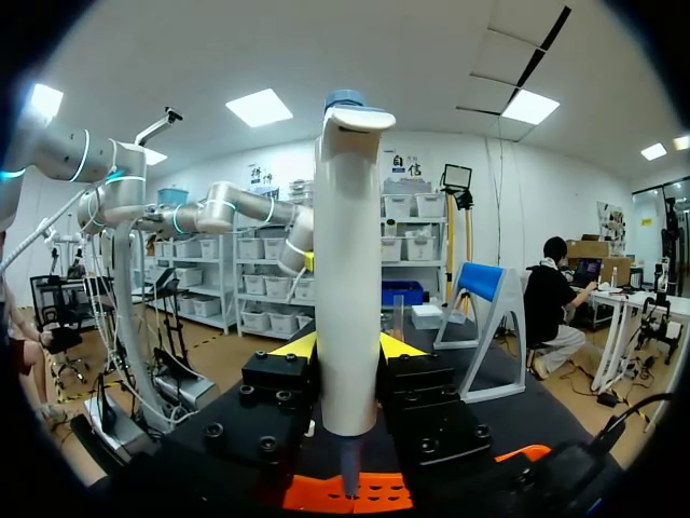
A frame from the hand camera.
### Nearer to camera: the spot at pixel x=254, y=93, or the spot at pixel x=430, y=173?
the spot at pixel x=254, y=93

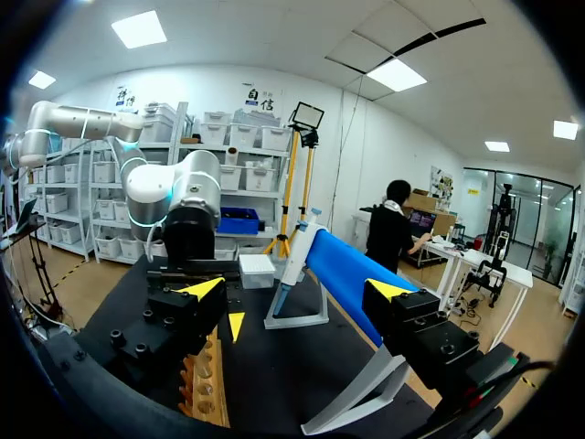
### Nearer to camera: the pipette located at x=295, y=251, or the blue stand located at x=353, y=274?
the blue stand

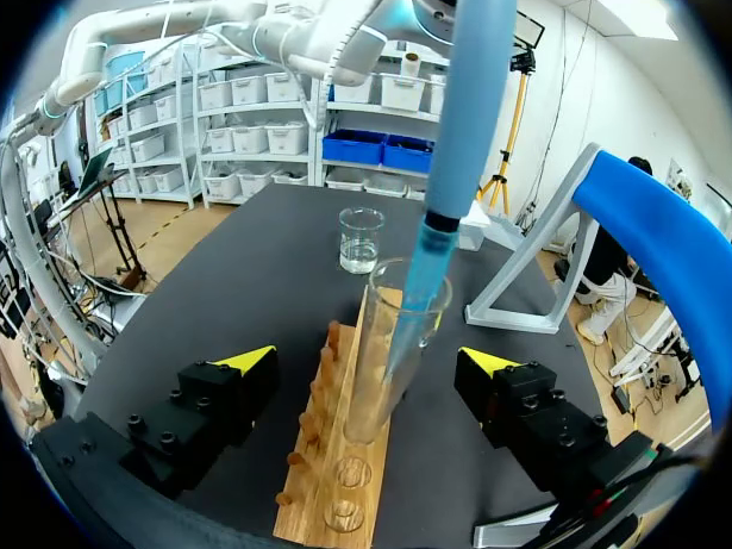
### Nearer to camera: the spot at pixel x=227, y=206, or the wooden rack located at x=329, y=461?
the wooden rack located at x=329, y=461

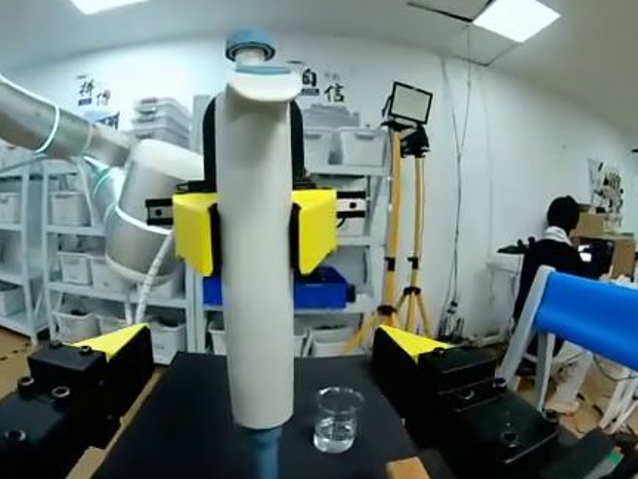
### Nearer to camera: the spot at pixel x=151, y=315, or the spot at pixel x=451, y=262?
the spot at pixel x=151, y=315

